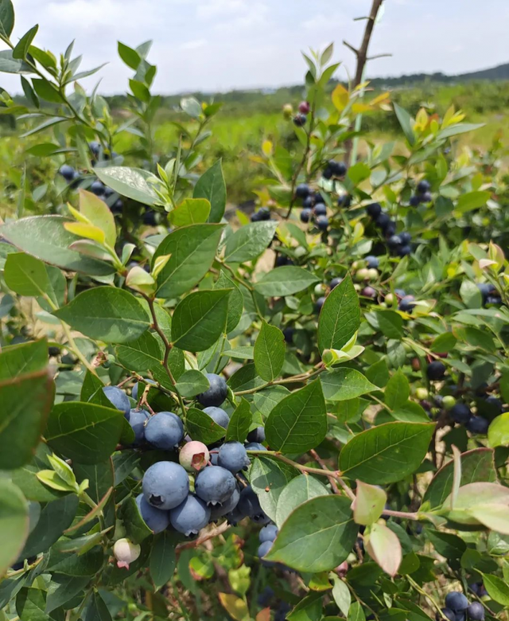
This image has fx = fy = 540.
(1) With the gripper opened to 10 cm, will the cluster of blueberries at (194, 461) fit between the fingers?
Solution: yep
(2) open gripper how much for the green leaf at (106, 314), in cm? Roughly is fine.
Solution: I'd estimate 2 cm.
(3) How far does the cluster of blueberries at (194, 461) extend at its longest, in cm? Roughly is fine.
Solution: Maybe 8 cm.
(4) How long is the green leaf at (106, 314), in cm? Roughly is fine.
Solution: My estimate is 3 cm.
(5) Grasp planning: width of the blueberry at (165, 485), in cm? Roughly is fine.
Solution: Probably around 2 cm.
